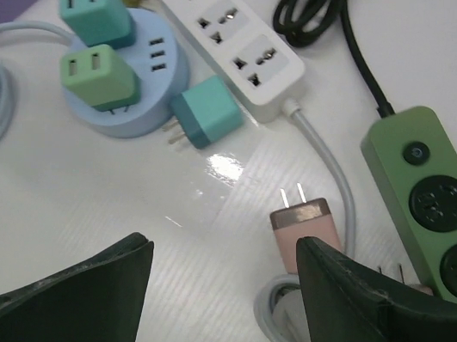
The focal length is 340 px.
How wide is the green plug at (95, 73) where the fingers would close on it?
about 49 millimeters
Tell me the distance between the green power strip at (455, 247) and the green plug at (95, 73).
about 255 millimeters
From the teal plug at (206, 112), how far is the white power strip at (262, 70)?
about 51 millimeters
